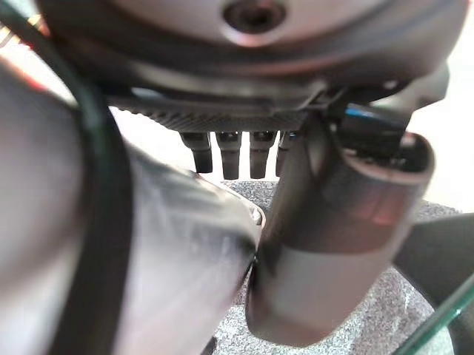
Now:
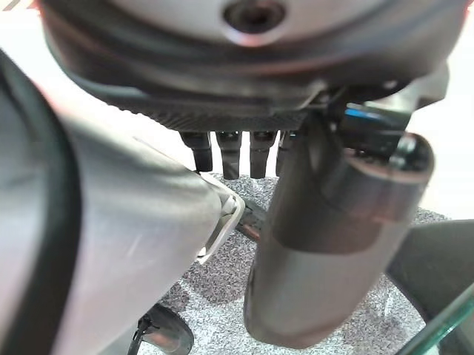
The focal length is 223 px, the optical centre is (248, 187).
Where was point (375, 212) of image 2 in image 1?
on the gripper
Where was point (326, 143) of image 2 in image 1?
on the gripper
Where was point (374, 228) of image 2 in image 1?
on the gripper
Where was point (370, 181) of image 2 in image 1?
on the gripper
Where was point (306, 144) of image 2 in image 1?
on the gripper
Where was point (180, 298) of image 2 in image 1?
hidden
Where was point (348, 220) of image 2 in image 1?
on the gripper
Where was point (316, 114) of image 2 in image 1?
on the gripper
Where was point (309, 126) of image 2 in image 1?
on the gripper
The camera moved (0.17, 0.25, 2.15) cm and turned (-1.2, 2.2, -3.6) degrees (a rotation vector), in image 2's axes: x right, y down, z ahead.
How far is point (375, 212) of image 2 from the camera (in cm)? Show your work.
In image 1: it moves with the camera, so can't triangulate
Estimated depth ≈ 6.0 cm
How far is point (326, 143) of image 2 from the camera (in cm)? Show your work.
In image 1: it moves with the camera, so can't triangulate
Estimated depth ≈ 5.9 cm
